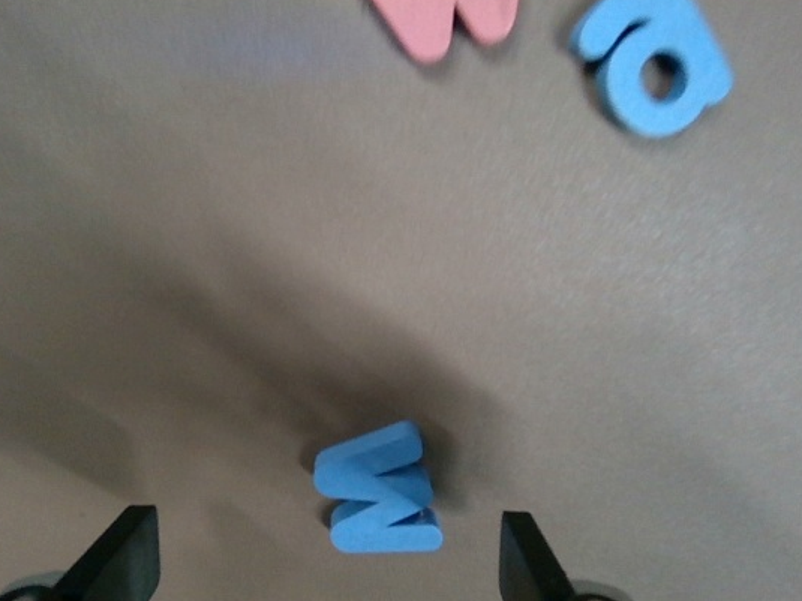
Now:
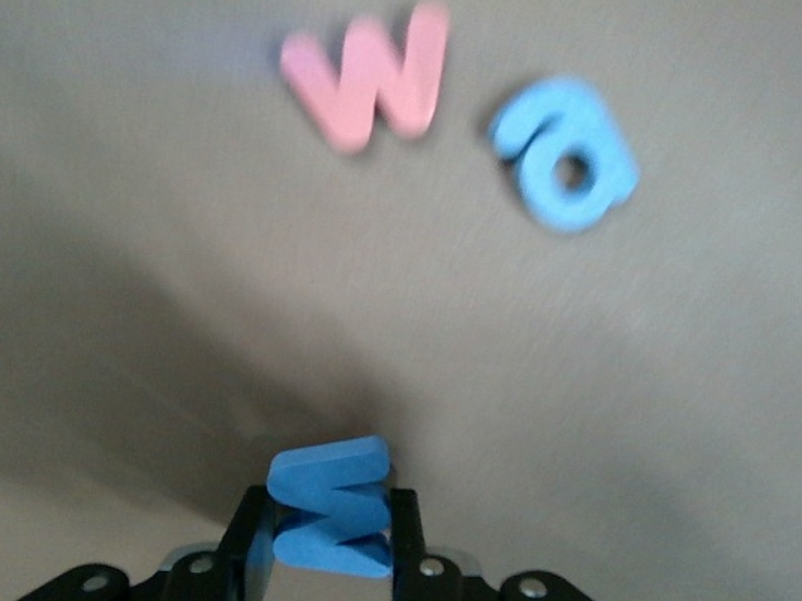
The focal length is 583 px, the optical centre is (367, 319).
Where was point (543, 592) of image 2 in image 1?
on the gripper
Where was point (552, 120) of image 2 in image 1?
[639, 22]
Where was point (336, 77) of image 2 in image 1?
out of view
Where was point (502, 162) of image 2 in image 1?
[587, 66]
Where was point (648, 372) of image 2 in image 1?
[740, 294]
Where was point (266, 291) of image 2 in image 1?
[344, 214]
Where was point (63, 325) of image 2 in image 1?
[149, 254]
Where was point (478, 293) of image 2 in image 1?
[559, 211]
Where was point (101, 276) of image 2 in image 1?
[184, 203]
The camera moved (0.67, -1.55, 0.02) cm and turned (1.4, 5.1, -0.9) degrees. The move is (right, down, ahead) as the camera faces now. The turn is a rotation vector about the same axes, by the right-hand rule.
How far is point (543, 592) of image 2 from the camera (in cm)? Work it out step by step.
Same point in image 1: it moves with the camera, so can't triangulate
Estimated depth ≈ 10.7 cm
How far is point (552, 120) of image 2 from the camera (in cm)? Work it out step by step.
Same point in image 1: (639, 22)
Lens distortion: small
Corrected for the turn = (639, 22) rotated by (-1.4, -5.1, 0.9) degrees = (580, 54)
Disparity in y = 54 − 120 = -66 px
Pixels from centre = 54 − 319 = -265 px
Depth = (focal length × move down − pixels from centre × move ahead) ÷ disparity = (583 × (-1.55) − (-265) × 0.02) ÷ (-66) = (-903.65 − (-5.3)) ÷ (-66) = -898.35 ÷ (-66) = 13.6 cm
